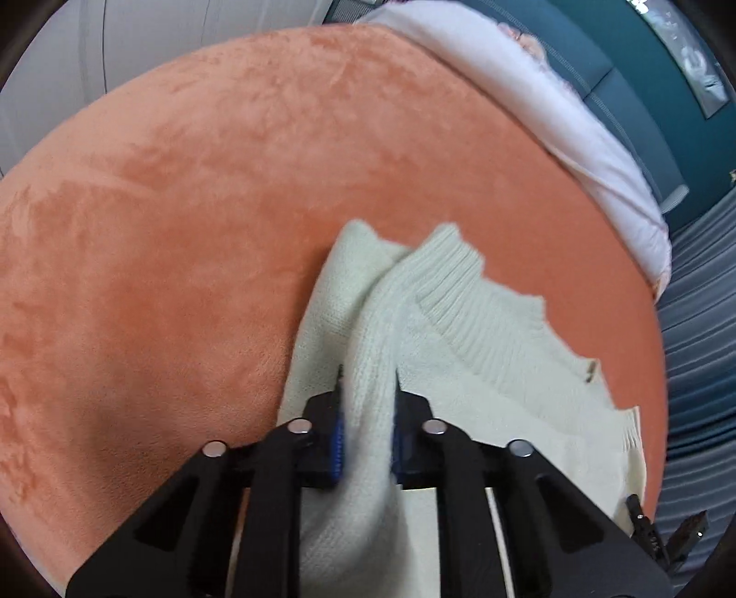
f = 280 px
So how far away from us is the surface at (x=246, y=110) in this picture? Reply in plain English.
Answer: The surface at (x=246, y=110) appears at a camera distance of 187 mm.
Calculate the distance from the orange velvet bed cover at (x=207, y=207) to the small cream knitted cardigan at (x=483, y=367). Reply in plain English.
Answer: Measured in 3D, the distance from the orange velvet bed cover at (x=207, y=207) to the small cream knitted cardigan at (x=483, y=367) is 204 mm.
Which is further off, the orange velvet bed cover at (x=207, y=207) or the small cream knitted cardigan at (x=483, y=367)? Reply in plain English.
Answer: In this photo, of the orange velvet bed cover at (x=207, y=207) and the small cream knitted cardigan at (x=483, y=367), the more distant one is the small cream knitted cardigan.
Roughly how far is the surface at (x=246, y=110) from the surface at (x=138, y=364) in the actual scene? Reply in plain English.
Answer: The actual distance between the surface at (x=246, y=110) and the surface at (x=138, y=364) is close to 212 mm.
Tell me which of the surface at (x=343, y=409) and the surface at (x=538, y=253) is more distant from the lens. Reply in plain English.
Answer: From the camera's viewpoint, the farther of the surface at (x=343, y=409) and the surface at (x=538, y=253) is the surface at (x=538, y=253).
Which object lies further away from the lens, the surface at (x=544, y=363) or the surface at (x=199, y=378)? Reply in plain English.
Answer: From the camera's viewpoint, the farther of the surface at (x=544, y=363) and the surface at (x=199, y=378) is the surface at (x=544, y=363).
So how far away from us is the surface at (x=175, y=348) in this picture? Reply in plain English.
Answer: The surface at (x=175, y=348) is at a depth of 116 mm.
